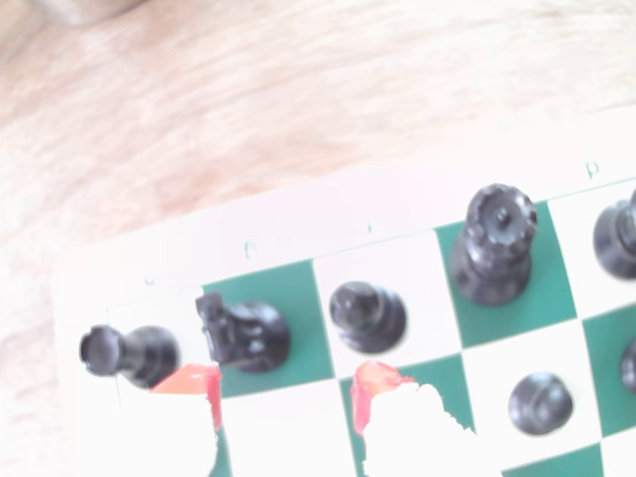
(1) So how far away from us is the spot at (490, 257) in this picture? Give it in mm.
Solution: 136 millimeters.
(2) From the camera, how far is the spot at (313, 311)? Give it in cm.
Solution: 18.1 centimeters.
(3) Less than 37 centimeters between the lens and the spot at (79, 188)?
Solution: Yes.
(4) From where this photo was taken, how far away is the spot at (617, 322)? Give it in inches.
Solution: 6.2 inches.
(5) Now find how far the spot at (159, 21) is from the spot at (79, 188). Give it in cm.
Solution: 7.6 centimeters.
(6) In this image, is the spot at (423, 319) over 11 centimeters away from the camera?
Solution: Yes.
